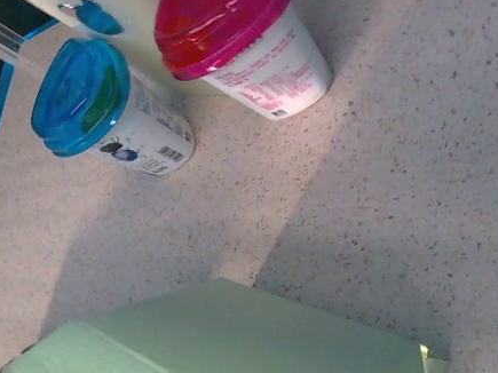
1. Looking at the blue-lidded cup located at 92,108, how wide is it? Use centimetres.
I'd put it at 8.0 centimetres.
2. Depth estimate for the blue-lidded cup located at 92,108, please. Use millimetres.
I'd estimate 331 millimetres.
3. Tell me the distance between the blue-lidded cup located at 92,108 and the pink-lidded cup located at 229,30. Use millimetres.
approx 132 millimetres
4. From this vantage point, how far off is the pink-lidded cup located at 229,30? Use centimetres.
26.0 centimetres.
